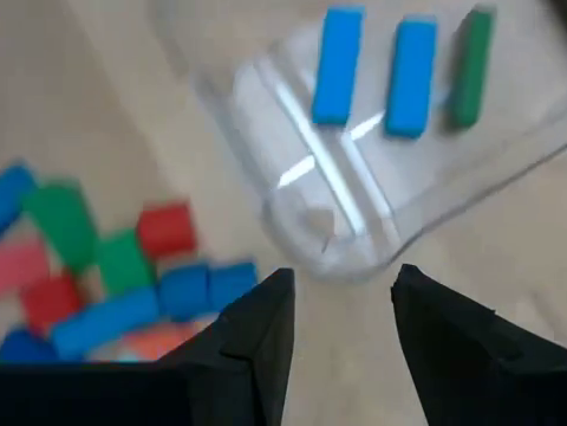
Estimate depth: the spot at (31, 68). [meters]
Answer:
0.29
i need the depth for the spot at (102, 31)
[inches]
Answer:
11
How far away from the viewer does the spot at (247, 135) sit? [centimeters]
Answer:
27
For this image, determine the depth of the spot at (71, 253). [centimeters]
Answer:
27
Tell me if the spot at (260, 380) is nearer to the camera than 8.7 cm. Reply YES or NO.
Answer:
YES
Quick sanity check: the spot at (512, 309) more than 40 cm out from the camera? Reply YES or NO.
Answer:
NO
